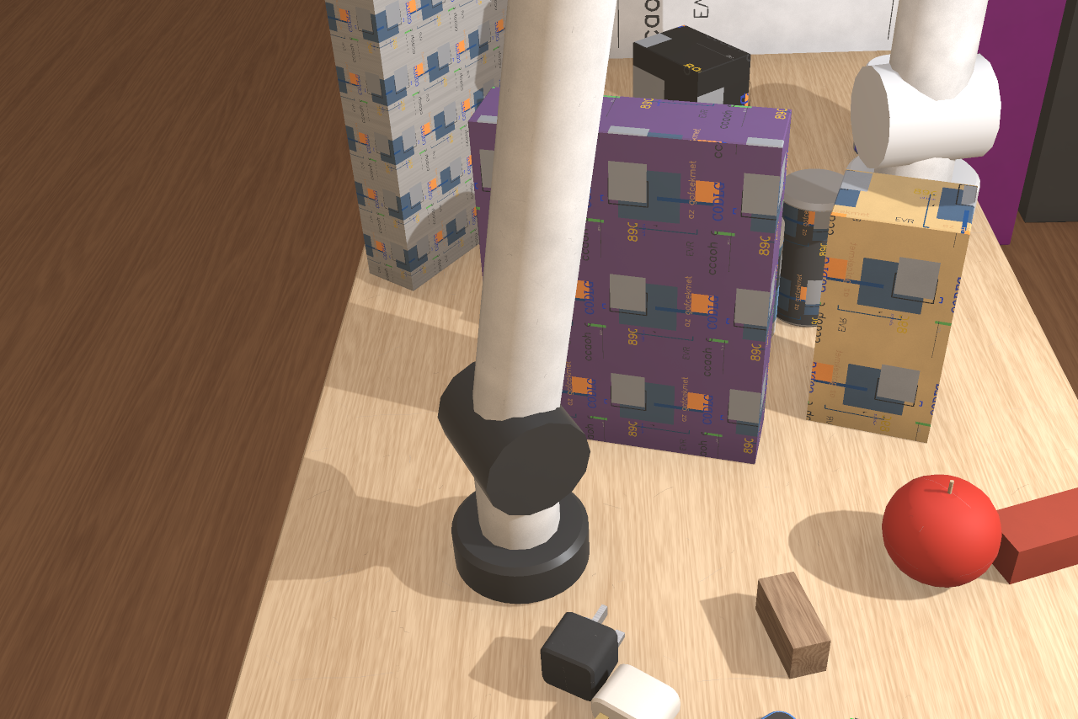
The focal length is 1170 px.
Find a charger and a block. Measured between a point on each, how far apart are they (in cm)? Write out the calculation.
Charger: at (580, 654), depth: about 70.7 cm
Block: at (792, 625), depth: about 72.3 cm
Gap in the image plane: about 13.2 cm
Depth gap = 72.3 - 70.7 = 1.6 cm
Straight-line distance = sqrt(gap in the image plane^2 + depth gap^2) = sqrt(13.2^2 + 1.6^2) = 13.3 cm
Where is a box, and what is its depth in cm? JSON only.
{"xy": [670, 272], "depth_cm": 79.5}
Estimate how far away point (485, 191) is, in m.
0.797
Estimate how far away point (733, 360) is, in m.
0.826
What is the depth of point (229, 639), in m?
1.750
